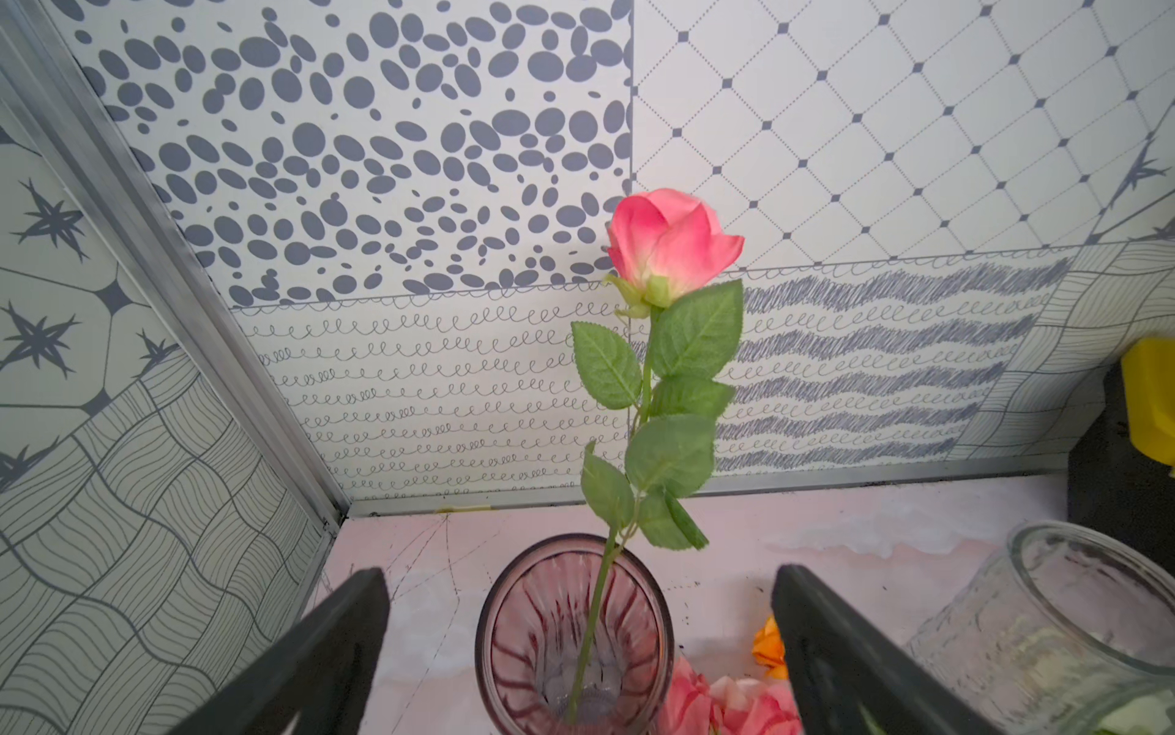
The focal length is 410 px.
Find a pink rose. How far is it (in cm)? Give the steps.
Location: (667, 239)
Edge pixels: (615, 269), (715, 214)
Size in the image = sqrt((715 - 615)^2 + (269 - 214)^2) = 114 px
Actual size: about 5.6 cm
Distance from the camera = focal length * actual size / size in the image = 410 * 5.6 / 114 = 20.1 cm
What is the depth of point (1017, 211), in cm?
35.5
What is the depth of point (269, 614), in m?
0.451
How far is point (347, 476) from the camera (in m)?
0.527
